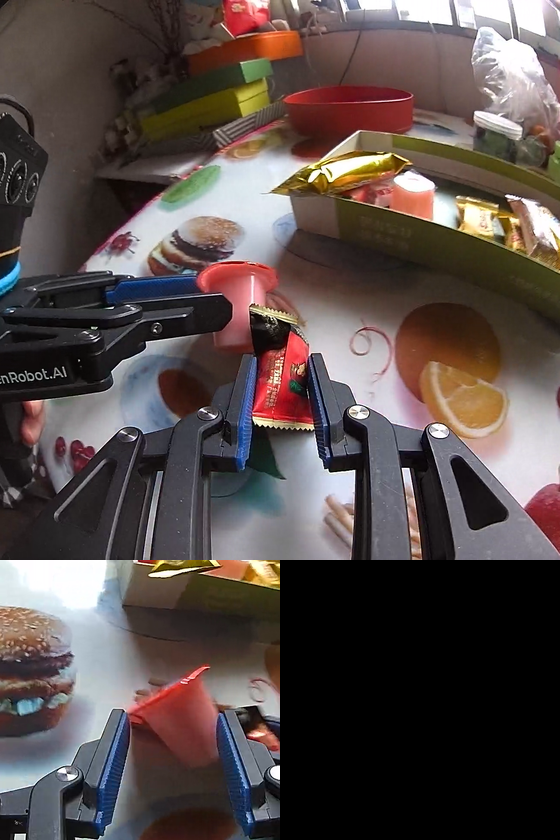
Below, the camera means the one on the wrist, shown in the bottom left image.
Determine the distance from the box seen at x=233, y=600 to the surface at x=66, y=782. Around 0.178 m, point to point.
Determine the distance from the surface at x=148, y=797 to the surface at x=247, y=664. Around 0.119 m, point to point.
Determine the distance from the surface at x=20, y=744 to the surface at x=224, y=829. Around 0.111 m, point to point.
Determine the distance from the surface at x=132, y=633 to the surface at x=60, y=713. Around 0.071 m, point to point.
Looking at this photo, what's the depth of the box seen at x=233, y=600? The depth is 0.200 m.
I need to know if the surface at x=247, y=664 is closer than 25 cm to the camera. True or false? True
